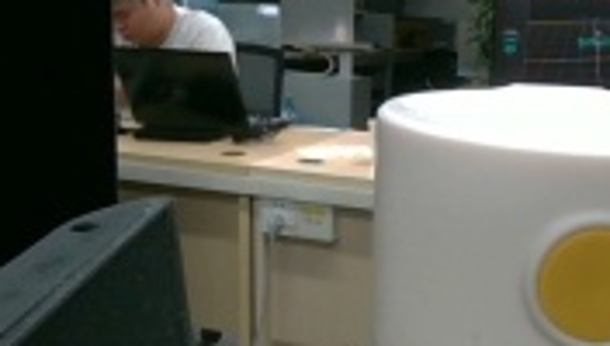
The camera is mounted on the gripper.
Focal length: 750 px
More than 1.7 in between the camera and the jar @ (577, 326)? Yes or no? yes
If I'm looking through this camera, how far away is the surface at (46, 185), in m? 1.33 m or so.
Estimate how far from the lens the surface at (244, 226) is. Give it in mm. It's 1711 mm away.
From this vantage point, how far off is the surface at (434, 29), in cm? The depth is 565 cm.
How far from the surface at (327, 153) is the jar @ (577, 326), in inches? The distance is about 68 in.
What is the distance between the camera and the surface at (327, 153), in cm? The camera is 182 cm from the surface at (327, 153).
